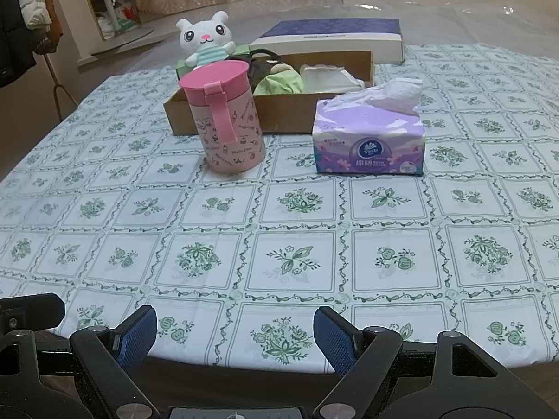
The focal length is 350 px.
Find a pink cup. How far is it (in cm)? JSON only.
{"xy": [216, 89], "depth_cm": 38.4}
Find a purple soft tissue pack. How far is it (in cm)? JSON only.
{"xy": [371, 131], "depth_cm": 36.2}
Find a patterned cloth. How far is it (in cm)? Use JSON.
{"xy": [113, 217], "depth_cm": 45.8}
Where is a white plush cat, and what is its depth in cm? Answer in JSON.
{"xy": [208, 43], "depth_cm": 71.6}
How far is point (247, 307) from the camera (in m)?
0.313
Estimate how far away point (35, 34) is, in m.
1.031
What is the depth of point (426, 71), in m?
0.582
